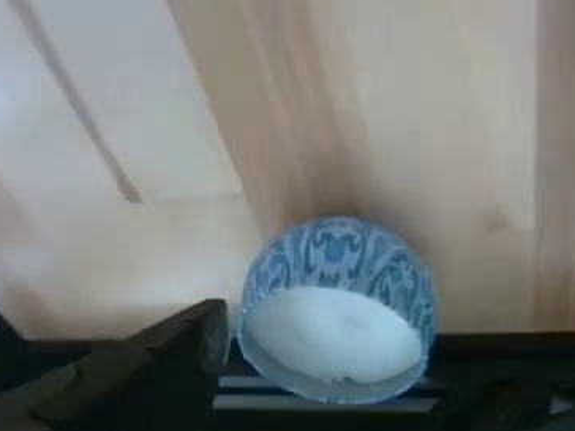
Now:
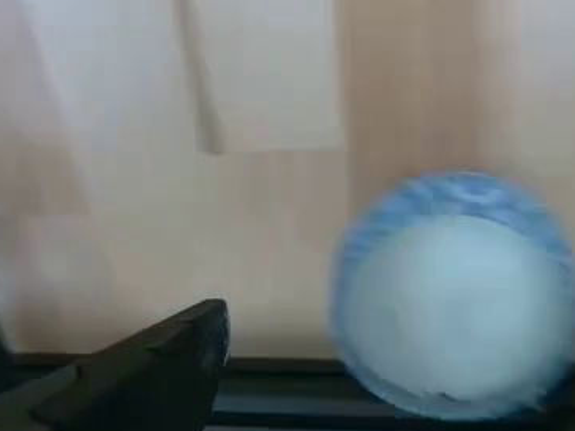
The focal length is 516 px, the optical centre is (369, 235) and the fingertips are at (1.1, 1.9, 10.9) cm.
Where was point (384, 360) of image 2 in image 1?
[290, 355]
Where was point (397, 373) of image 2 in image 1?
[302, 364]
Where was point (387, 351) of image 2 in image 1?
[293, 349]
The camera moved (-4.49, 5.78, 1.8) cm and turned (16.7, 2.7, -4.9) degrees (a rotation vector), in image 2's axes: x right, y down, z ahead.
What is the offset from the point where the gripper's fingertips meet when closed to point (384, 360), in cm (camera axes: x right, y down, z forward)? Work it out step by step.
Match in image 1: (290, 355)
Lens distortion: small
Corrected for the turn = (290, 355) rotated by (-16.7, -2.7, 4.9) degrees = (235, 523)
Disparity in y = 523 - 360 = 163 px
Pixels from centre = 523 - 235 = 288 px
Depth = (focal length * move down - pixels from centre * move ahead) / disparity = (516 * 5.78 - 288 * 1.8) / 163 = (2982.48 - 518.4) / 163 = 2464.08 / 163 = 15.1 cm
Right of the camera = (x - centre x) * depth / focal length = (384 - 369) * 15.1 / 516 = 0.4 cm
Down from the camera = (y - centre y) * depth / focal length = (360 - 235) * 15.1 / 516 = 3.7 cm
From the fingertips = (right, down, depth) - fingertips = (0.4, 3.7, 15.1) - (1.1, 1.9, 10.9) = (-0.7, 1.8, 4.2) cm
Between the fingers? no
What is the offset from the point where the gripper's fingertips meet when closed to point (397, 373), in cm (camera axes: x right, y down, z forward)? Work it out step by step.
Match in image 1: (302, 364)
Lens distortion: small
Corrected for the turn = (302, 364) rotated by (-16.7, -2.7, 4.9) degrees = (247, 535)
Disparity in y = 535 - 373 = 162 px
Pixels from centre = 535 - 235 = 300 px
Depth = (focal length * move down - pixels from centre * move ahead) / disparity = (516 * 5.78 - 300 * 1.8) / 162 = (2982.48 - 540) / 162 = 2442.48 / 162 = 15.1 cm
Right of the camera = (x - centre x) * depth / focal length = (397 - 369) * 15.1 / 516 = 0.8 cm
Down from the camera = (y - centre y) * depth / focal length = (373 - 235) * 15.1 / 516 = 4.0 cm
From the fingertips = (right, down, depth) - fingertips = (0.8, 4.0, 15.1) - (1.1, 1.9, 10.9) = (-0.3, 2.1, 4.2) cm
Between the fingers? no
